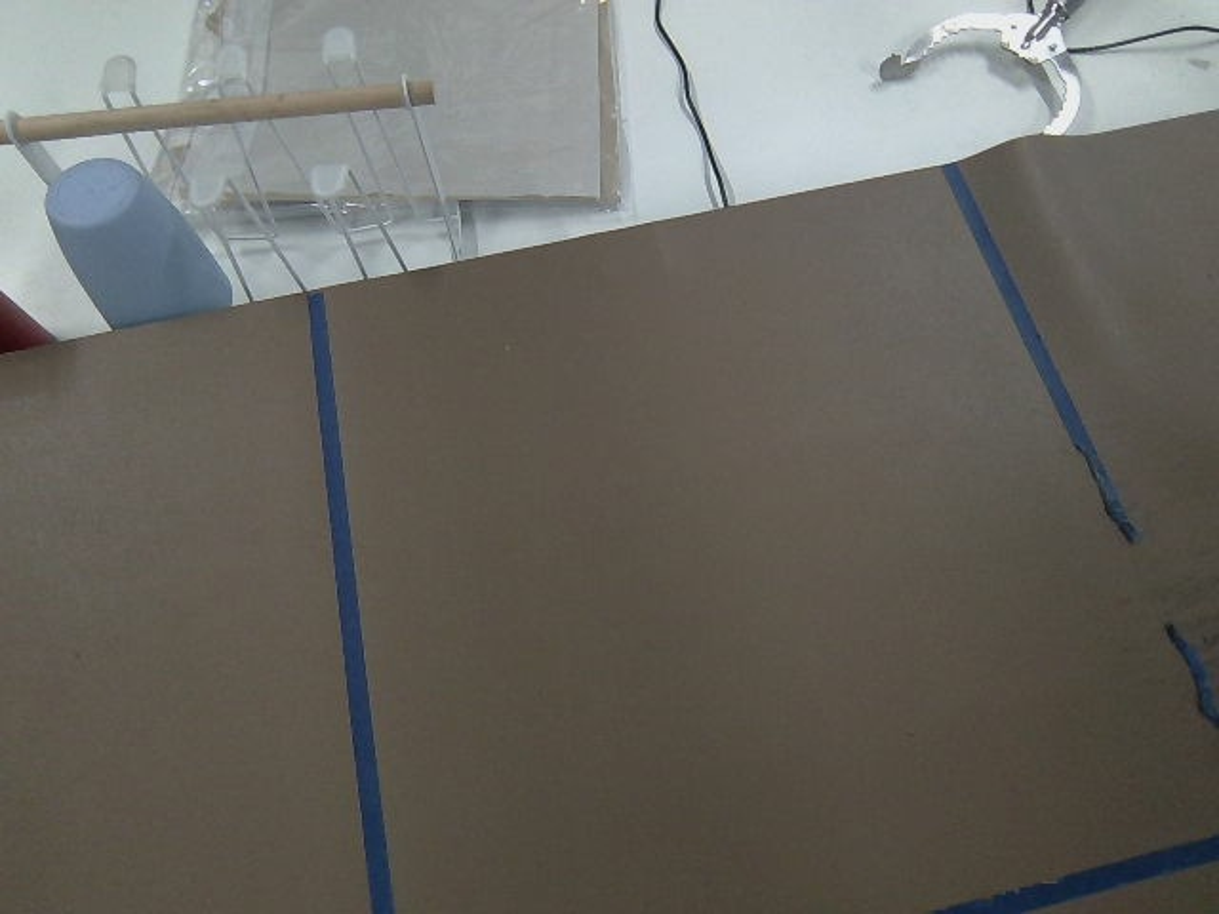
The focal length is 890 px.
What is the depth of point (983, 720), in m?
0.432
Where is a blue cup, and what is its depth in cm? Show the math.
Pixel: (132, 248)
Edges: (81, 284), (179, 216)
Size in pixels = sqrt((179 - 81)^2 + (284 - 216)^2) = 119 px
True size ≈ 6.9 cm
Distance from the camera = focal length * true size / size in pixels = 890 * 6.9 / 119 = 51.6 cm
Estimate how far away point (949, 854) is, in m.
0.409
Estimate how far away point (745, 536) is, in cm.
47.1
